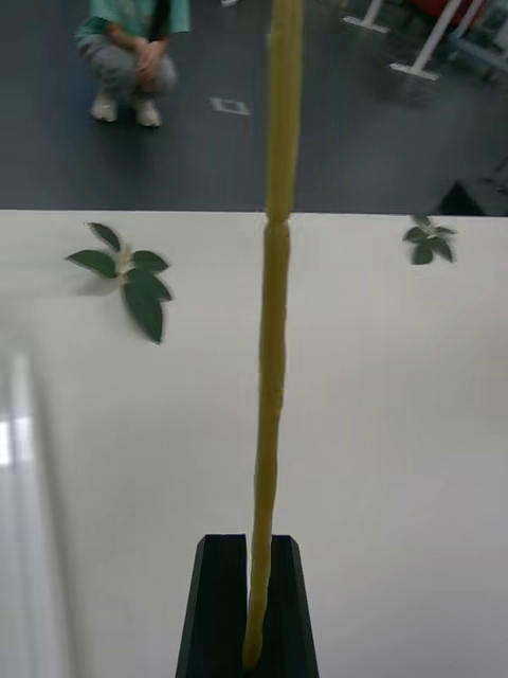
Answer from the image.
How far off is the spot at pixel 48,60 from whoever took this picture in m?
2.17 meters, roughly.
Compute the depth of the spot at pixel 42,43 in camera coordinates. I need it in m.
I'd say 2.27 meters.
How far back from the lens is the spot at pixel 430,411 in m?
0.49 meters.
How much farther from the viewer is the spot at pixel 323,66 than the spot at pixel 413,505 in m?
That's about 3.07 meters.
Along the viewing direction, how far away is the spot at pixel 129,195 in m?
Its depth is about 1.74 meters.
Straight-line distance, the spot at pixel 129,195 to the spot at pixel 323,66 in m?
Around 2.68 meters, point to point.
